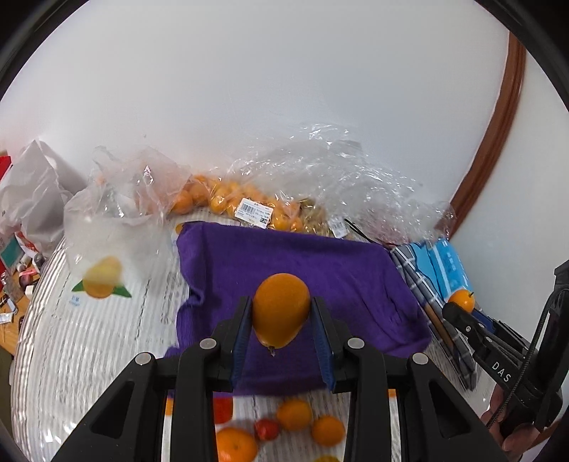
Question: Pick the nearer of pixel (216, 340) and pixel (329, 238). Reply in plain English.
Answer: Comparing pixel (216, 340) and pixel (329, 238), the smaller distance from the camera belongs to pixel (216, 340).

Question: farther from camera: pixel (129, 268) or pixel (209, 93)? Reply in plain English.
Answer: Of pixel (129, 268) and pixel (209, 93), the camera is farther from pixel (209, 93).

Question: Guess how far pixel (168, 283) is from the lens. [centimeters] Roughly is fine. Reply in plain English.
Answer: By my estimate, pixel (168, 283) is 24 centimeters from the camera.

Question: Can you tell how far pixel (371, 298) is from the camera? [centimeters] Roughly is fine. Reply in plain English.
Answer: In this image, the depth of pixel (371, 298) is roughly 32 centimeters.

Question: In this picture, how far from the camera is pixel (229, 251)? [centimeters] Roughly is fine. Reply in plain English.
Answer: The depth at pixel (229, 251) is 29 centimeters.

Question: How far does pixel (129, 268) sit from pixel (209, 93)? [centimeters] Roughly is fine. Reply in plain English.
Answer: Measured in 3D, the distance from pixel (209, 93) to pixel (129, 268) is 31 centimeters.

